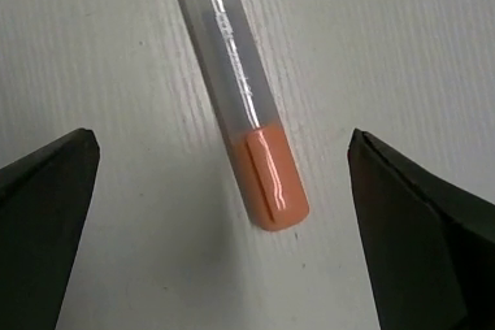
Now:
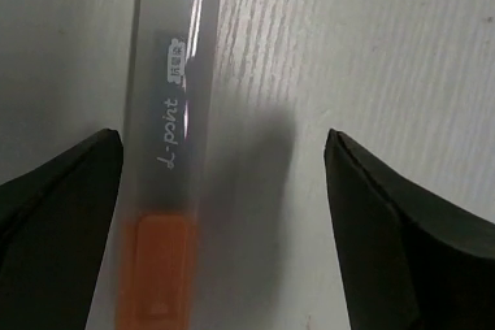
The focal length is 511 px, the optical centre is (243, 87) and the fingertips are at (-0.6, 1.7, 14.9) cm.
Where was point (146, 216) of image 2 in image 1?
[249, 133]
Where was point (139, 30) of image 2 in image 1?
[191, 19]
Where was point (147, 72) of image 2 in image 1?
[208, 42]
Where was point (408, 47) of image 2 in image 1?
out of view
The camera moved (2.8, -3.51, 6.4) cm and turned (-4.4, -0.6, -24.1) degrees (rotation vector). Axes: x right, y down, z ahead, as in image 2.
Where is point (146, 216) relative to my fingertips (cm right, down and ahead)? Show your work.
Match in image 1: (249, 133)
Lens distortion: small
Corrected for the turn = (249, 133) rotated by (4.4, 0.6, 24.1) degrees = (243, 94)
Parallax in y = 94 - 216 = -122 px
Pixels from centre = 94 - 87 = 7 px
Depth = (focal length · move down - pixels from centre · move ahead) / parallax = (511 · (-3.51) - 7 · 6.4) / (-122) = (-1793.61 - 44.8) / (-122) = -1838.41 / (-122) = 15.1 cm
Right of the camera = (x - centre x) · depth / focal length = (146 - 243) · 15.1 / 511 = -2.9 cm
Down from the camera = (y - centre y) · depth / focal length = (216 - 87) · 15.1 / 511 = 3.8 cm
From the fingertips = (right, down, depth) - fingertips = (-2.9, 3.8, 15.1) - (-0.6, 1.7, 14.9) = (-2.3, 2.1, 0.2) cm
Would the fingertips close on that exact spot? maybe
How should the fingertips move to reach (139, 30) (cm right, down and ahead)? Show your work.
Match in image 1: (191, 19)
Lens distortion: small
Corrected for the turn = (191, 19) rotated by (4.4, 0.6, 24.1) degrees = (236, -35)
Parallax in x = 236 - 139 = 97 px
Pixels from centre = 236 - 243 = -7 px
Depth = (focal length · move right - pixels from centre · move ahead) / parallax = (511 · 2.8 - (-7) · 6.4) / 97 = (1430.8 - (-44.8)) / 97 = 1475.6 / 97 = 15.2 cm
Right of the camera = (x - centre x) · depth / focal length = (139 - 243) · 15.2 / 511 = -3.1 cm
Down from the camera = (y - centre y) · depth / focal length = (30 - 87) · 15.2 / 511 = -1.7 cm
From the fingertips = (right, down, depth) - fingertips = (-3.1, -1.7, 15.2) - (-0.6, 1.7, 14.9) = (-2.5, -3.4, 0.3) cm
Would the fingertips close on that exact spot? no
